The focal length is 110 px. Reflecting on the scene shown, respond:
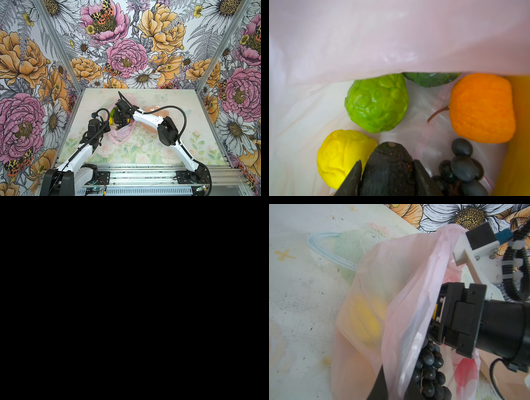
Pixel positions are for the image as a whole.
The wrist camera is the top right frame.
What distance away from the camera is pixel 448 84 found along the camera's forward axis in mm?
137

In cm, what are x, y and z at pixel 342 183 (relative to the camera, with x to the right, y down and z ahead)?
(-3.5, 4.9, 6.1)

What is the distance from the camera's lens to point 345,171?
101mm

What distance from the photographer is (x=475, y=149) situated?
0.118 metres

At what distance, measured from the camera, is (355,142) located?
0.111 meters

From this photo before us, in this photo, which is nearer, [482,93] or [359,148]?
[482,93]

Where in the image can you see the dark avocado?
[388,152]

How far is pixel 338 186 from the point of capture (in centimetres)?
10.3

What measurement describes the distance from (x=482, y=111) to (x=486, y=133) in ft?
0.049

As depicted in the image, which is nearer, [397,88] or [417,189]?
[417,189]

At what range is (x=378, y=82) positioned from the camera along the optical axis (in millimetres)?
98

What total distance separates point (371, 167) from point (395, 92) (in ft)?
0.195

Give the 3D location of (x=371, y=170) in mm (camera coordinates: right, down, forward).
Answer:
(-20, 48, 74)

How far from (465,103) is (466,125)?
0.61 inches

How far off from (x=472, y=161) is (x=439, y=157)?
35 mm

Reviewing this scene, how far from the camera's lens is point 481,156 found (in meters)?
0.116

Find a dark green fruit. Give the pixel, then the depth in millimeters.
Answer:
(430, 78), 109 millimeters

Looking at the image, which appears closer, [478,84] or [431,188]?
[431,188]

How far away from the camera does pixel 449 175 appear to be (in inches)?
4.22
